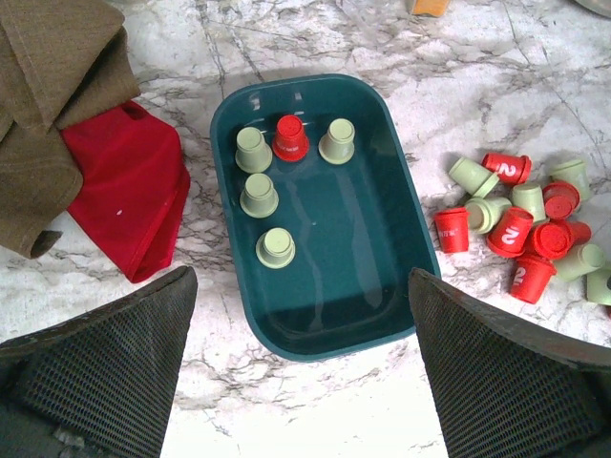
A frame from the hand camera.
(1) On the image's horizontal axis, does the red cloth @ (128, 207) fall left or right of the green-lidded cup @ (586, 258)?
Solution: left
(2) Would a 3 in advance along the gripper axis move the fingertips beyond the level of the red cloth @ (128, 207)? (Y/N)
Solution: N
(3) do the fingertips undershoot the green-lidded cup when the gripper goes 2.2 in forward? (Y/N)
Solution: Y
